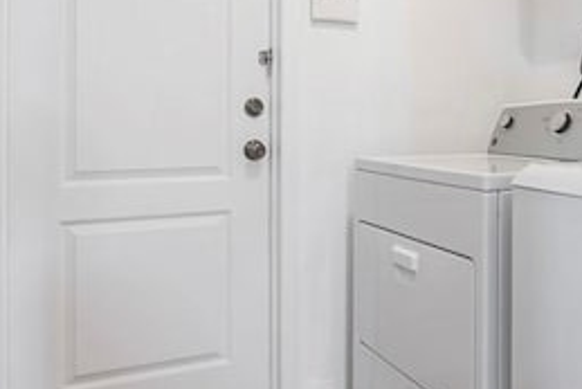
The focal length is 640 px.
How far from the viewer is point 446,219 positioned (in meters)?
1.49

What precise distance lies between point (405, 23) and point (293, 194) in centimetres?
69

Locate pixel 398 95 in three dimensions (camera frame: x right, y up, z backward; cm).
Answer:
(37, 34, -215)

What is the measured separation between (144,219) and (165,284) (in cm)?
21

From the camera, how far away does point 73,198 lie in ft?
6.47

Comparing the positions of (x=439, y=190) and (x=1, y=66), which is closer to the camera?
(x=439, y=190)

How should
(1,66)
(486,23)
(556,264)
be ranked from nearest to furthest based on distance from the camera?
(556,264), (1,66), (486,23)

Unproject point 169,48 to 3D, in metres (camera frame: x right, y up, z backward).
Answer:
(-0.35, 0.45, -1.99)

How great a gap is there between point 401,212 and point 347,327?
0.60 meters

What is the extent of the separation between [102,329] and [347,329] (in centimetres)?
73

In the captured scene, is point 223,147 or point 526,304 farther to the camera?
point 223,147

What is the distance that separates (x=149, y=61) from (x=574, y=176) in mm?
1338

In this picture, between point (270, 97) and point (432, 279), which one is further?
point (270, 97)

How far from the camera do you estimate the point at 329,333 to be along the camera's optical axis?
2.17 m

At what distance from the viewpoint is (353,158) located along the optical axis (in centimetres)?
211

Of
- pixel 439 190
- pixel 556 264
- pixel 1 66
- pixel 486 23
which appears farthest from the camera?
pixel 486 23

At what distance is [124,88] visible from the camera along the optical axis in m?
1.97

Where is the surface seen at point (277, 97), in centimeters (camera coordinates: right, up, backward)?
(-3, 31, -205)

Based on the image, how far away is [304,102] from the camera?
6.71 ft

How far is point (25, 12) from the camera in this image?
1876mm

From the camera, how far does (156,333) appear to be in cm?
209

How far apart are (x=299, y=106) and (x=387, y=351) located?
776 mm

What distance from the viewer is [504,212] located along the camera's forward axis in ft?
4.40
